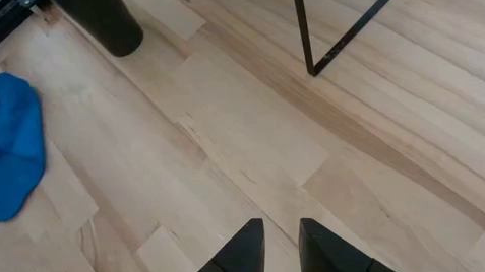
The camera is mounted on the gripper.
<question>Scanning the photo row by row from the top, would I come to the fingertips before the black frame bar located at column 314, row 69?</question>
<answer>no</answer>
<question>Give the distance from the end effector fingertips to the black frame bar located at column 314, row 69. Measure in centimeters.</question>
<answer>32.1</answer>
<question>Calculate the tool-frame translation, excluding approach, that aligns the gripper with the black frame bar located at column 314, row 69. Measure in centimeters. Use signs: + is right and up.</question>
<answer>5.8, 3.5</answer>
